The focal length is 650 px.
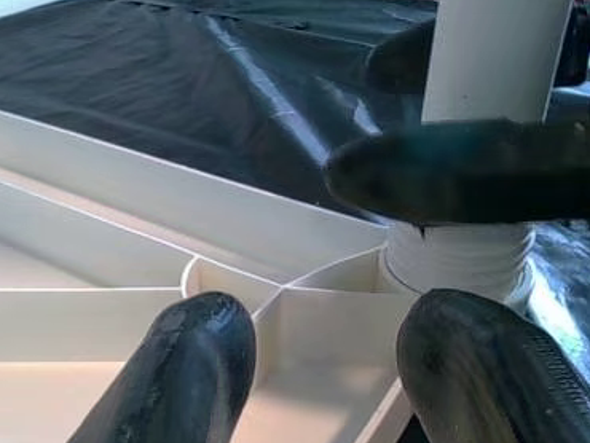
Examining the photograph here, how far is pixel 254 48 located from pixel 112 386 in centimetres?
47.2

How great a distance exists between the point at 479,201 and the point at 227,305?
0.091 metres

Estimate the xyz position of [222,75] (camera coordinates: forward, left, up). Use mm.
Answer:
(466, 52, 101)

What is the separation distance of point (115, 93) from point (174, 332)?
1.293 feet

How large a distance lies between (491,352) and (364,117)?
0.330m

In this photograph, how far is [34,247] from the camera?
272 millimetres

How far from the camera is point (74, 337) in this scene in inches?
8.25

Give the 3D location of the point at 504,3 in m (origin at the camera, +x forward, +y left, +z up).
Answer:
(0.172, -0.053, 0.055)

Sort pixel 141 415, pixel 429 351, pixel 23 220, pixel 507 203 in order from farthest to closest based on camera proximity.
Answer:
1. pixel 23 220
2. pixel 507 203
3. pixel 429 351
4. pixel 141 415

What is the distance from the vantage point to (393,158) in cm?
17.4

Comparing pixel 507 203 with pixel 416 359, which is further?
pixel 507 203

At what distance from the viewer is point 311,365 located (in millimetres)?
209

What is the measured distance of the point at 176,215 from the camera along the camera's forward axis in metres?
0.283

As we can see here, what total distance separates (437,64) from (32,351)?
0.515ft

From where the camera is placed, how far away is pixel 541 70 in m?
0.180

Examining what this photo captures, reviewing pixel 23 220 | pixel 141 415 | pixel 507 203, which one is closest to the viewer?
pixel 141 415

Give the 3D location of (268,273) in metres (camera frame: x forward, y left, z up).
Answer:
(0.259, 0.011, -0.021)

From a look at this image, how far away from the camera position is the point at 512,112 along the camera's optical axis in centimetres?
18.5

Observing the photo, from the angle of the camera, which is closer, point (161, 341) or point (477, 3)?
point (161, 341)

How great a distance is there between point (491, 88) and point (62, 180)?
214mm

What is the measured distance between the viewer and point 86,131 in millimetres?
385

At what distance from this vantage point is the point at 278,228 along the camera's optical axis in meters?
0.252
